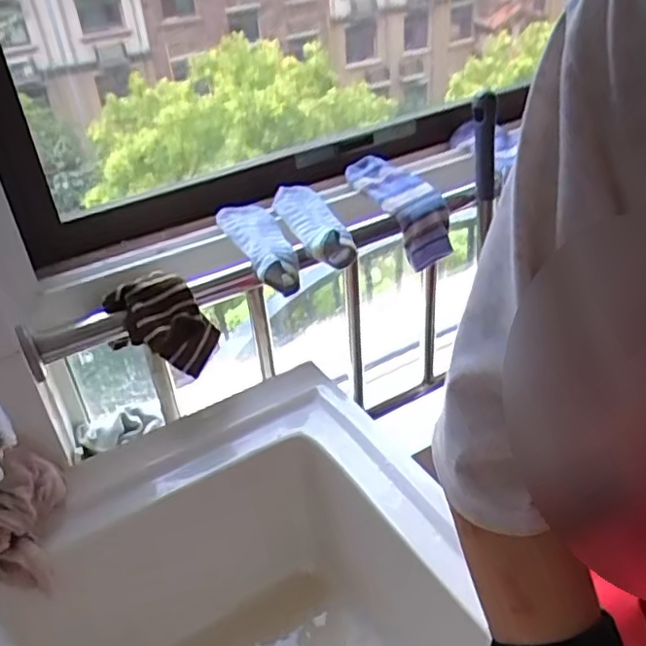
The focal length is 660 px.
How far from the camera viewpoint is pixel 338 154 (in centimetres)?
87.1

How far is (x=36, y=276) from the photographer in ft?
2.27

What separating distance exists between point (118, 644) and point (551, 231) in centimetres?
61.7

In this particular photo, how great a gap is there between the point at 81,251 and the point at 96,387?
0.661 feet

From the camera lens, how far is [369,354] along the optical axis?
3.564 feet

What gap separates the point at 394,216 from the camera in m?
0.81

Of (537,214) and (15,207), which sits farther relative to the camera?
(15,207)

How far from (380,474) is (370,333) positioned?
0.45 meters

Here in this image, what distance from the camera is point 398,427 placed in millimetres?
1005

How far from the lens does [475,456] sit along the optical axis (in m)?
0.34

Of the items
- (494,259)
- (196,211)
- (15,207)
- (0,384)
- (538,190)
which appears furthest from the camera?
(196,211)

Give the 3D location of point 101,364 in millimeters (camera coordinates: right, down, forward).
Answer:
(-282, 53, 834)

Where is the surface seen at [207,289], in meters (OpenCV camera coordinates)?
(-0.126, -0.037, 0.715)

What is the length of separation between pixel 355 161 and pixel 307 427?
38.1 centimetres

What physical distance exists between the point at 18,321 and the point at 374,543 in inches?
16.70

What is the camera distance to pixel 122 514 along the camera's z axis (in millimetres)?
626

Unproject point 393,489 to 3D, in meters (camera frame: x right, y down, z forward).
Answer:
(0.066, 0.156, 0.614)

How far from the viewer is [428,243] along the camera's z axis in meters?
0.83

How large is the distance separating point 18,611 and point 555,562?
497mm

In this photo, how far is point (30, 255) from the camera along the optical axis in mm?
697

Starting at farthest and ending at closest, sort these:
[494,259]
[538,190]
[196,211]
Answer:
[196,211]
[494,259]
[538,190]

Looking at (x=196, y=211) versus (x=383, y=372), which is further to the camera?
(x=383, y=372)

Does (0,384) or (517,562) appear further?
(0,384)
